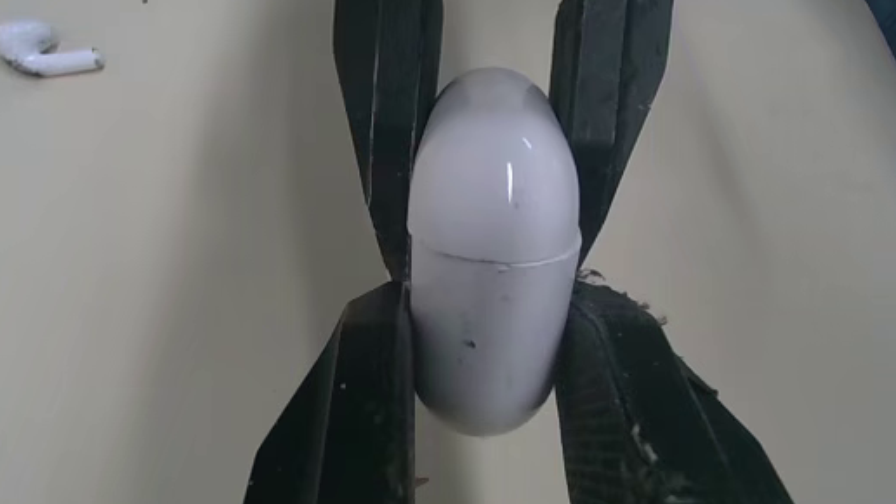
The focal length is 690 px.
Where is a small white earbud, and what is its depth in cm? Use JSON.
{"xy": [46, 51], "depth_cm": 20.6}
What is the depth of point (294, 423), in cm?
6.9
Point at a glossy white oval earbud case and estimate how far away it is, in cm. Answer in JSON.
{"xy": [494, 275], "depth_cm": 7.5}
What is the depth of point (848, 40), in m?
0.219
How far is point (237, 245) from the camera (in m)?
0.168
